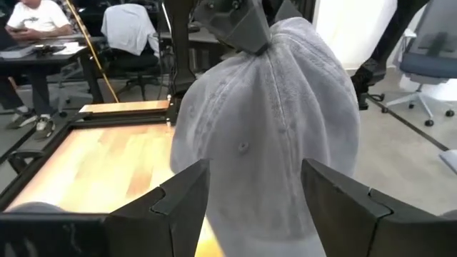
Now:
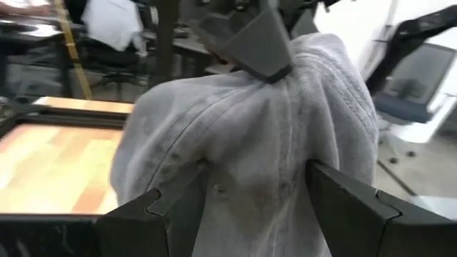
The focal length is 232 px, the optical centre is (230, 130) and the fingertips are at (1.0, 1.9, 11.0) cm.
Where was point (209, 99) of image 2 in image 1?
[226, 80]
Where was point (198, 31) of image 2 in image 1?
[209, 27]
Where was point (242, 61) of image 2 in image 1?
[239, 45]
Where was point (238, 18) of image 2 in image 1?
[235, 15]
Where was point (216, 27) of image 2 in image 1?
[221, 23]
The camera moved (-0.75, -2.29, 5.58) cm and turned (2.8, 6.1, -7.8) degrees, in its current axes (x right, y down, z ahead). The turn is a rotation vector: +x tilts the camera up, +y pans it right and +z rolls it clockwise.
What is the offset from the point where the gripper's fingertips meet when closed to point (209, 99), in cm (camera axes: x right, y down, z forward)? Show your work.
In image 1: (226, 80)
Lens distortion: small
Corrected for the turn = (226, 80) rotated by (-2.8, -6.1, 7.8) degrees = (207, 90)
Shift in y = 90 - 99 = -9 px, too small to triangulate
Depth by eye ≈ 9.9 cm
Right of the camera = (x - centre x) × depth / focal length = (209 - 230) × 9.9 / 232 = -0.9 cm
Down from the camera = (y - centre y) × depth / focal length = (99 - 130) × 9.9 / 232 = -1.3 cm
From the fingertips = (right, down, depth) - fingertips = (-0.9, -1.3, 9.9) - (1.0, 1.9, 11.0) = (-1.9, -3.2, -1.1) cm
Between the fingers? no
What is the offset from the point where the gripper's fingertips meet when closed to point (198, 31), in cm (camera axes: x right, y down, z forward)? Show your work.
In image 1: (209, 27)
Lens distortion: small
Corrected for the turn = (209, 27) rotated by (-2.8, -6.1, 7.8) degrees = (198, 36)
Shift in y = 36 - 31 = 5 px, too small to triangulate
Depth by eye ≈ 12.6 cm
Right of the camera = (x - centre x) × depth / focal length = (198 - 230) × 12.6 / 232 = -1.7 cm
Down from the camera = (y - centre y) × depth / focal length = (31 - 130) × 12.6 / 232 = -5.4 cm
From the fingertips = (right, down, depth) - fingertips = (-1.7, -5.4, 12.6) - (1.0, 1.9, 11.0) = (-2.7, -7.3, 1.6) cm
Between the fingers? no
